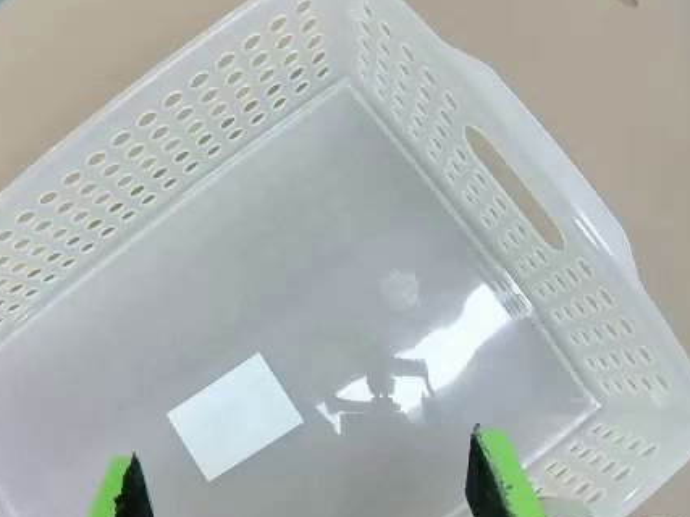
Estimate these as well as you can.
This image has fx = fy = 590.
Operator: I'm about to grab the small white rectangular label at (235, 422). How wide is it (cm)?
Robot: 3
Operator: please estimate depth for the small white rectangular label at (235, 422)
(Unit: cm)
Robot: 24
